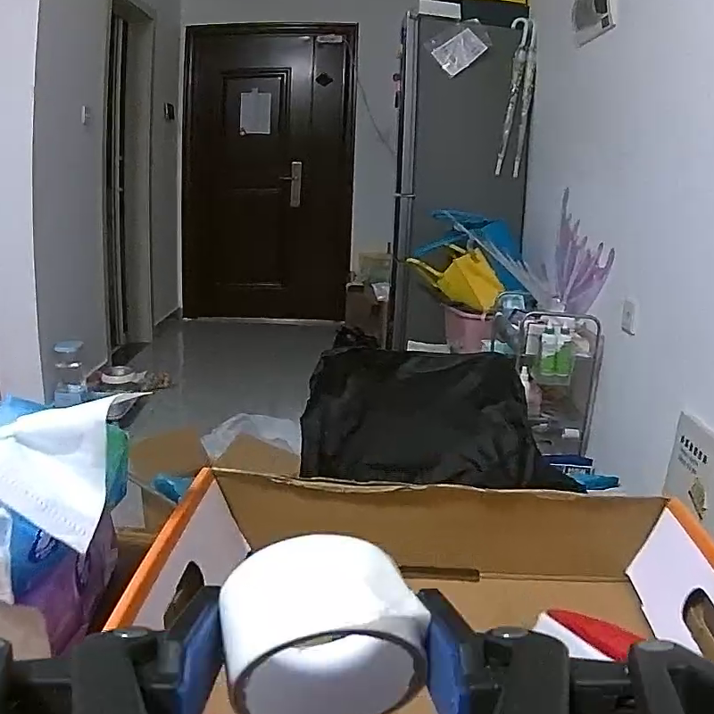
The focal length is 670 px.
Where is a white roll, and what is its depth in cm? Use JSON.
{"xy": [324, 626], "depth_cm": 11.8}
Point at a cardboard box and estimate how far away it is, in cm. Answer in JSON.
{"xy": [631, 562], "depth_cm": 44.2}
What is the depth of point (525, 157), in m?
2.62
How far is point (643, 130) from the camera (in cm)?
149.0
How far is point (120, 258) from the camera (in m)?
3.51
